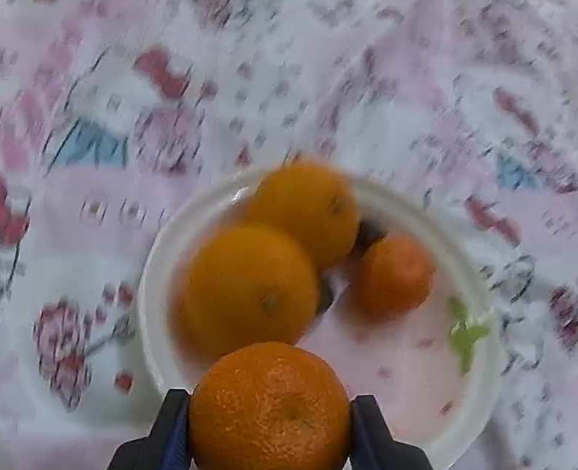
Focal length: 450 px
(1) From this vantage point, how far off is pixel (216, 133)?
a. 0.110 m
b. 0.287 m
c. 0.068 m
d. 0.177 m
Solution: b
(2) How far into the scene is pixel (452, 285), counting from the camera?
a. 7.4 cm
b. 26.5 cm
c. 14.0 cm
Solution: b
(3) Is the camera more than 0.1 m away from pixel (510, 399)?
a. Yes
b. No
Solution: a
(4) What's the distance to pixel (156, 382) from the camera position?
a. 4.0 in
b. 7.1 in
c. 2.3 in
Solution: b
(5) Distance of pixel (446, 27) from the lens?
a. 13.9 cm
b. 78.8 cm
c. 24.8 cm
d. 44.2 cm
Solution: d
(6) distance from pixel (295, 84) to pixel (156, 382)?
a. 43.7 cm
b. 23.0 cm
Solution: b
